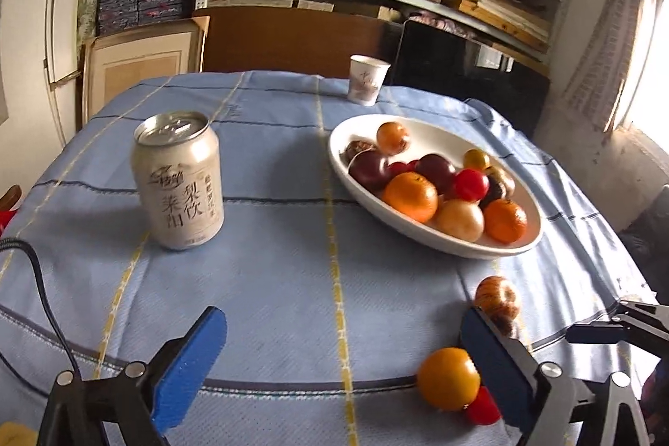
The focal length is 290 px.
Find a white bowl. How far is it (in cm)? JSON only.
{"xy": [429, 140], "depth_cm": 38.8}
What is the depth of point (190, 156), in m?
0.154
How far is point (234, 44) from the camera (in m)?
1.006
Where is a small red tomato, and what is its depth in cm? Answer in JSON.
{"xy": [470, 184], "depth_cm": 23.9}
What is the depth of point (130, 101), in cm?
36.3
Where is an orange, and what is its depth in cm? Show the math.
Position in the image: (408, 193)
Endpoints: (389, 182), (437, 208)
Apparent span = √((437 − 389)² + (208 − 182)²) = 55 px
Actual span ≈ 4.5 cm
Distance = focal length × actual span ÷ apparent span = 290 × 4.5 ÷ 55 = 23.7 cm
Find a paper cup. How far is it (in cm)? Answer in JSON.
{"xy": [366, 70], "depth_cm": 44.6}
